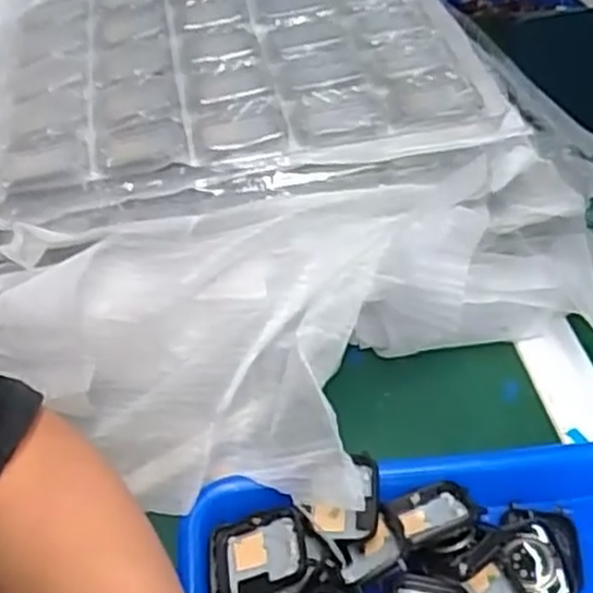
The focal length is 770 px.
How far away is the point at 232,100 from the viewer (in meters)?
0.437

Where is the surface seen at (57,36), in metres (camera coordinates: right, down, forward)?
(-0.169, -0.183, 0.543)

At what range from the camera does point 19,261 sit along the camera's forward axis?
41.4cm

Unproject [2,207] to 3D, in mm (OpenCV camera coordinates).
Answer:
(-157, -47, 406)

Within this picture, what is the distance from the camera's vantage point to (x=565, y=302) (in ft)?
1.549

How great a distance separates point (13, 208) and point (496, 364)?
29.8cm

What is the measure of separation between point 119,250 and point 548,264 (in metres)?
0.246

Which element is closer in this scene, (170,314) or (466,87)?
(170,314)

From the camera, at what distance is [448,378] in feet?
1.555

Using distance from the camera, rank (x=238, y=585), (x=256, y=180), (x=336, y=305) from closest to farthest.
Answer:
(x=238, y=585) < (x=336, y=305) < (x=256, y=180)

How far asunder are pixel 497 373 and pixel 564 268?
2.89 inches

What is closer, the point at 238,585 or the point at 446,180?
the point at 238,585

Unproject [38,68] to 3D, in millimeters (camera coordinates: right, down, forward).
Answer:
(-169, -150, 504)

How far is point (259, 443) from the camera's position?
402 millimetres

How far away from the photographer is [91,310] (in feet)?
1.317

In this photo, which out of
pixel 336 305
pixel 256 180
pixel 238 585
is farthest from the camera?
pixel 256 180

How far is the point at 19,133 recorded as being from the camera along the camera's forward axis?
0.435 m

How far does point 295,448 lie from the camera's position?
37.7cm

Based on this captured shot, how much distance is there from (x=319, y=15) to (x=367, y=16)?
33mm

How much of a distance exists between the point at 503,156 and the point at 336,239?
10.9 cm

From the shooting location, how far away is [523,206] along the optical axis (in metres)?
0.463

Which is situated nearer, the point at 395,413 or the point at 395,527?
the point at 395,527

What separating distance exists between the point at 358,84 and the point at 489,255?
125 mm
